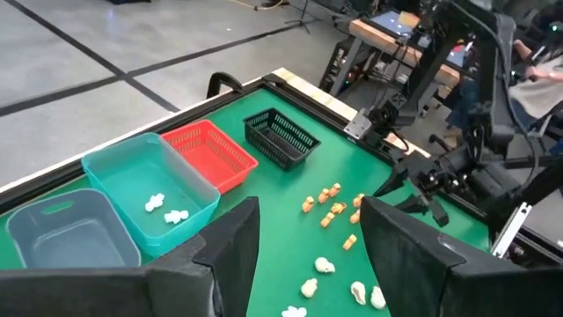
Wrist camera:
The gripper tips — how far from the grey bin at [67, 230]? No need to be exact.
432mm away.
